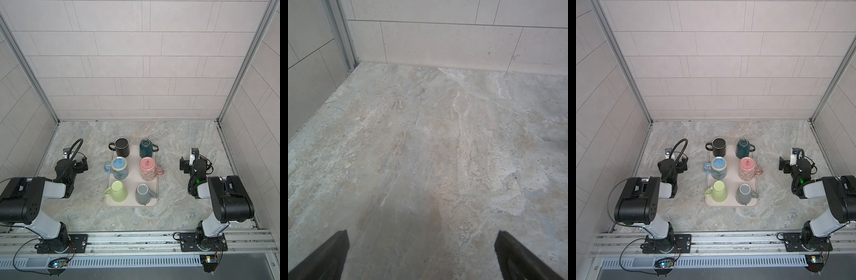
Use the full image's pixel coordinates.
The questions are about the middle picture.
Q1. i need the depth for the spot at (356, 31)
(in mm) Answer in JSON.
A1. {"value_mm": 392}

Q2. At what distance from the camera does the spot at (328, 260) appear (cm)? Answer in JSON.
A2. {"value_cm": 6.7}

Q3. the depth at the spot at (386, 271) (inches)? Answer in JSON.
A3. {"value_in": 5.1}

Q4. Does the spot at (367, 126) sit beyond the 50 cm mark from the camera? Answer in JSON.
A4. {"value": false}

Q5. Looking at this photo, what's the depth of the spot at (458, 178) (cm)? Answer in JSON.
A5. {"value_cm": 19.2}

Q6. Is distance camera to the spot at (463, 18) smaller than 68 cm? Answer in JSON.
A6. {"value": true}

